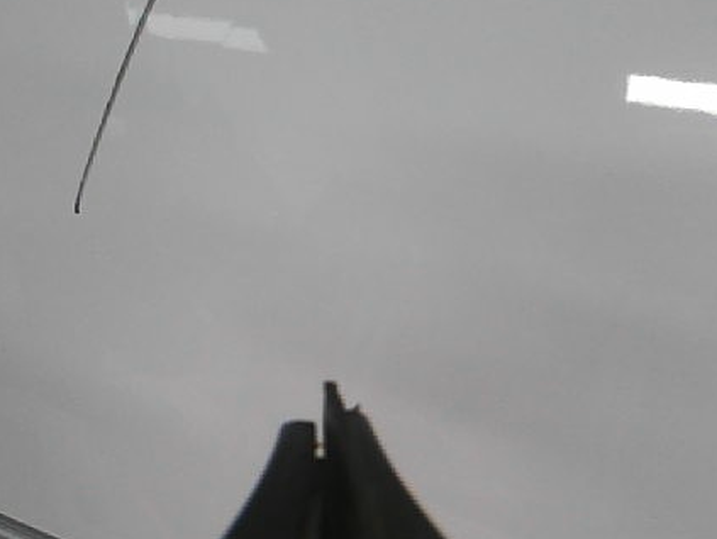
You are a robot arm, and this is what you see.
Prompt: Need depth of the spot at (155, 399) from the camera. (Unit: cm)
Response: 42.9 cm or so.

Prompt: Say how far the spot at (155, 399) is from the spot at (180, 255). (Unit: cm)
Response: Just about 7.9 cm.

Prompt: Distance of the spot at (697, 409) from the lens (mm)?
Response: Roughly 331 mm.

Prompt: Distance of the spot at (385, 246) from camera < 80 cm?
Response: yes

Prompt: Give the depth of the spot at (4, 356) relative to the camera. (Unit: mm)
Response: Looks like 464 mm.

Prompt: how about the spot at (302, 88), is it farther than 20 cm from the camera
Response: yes

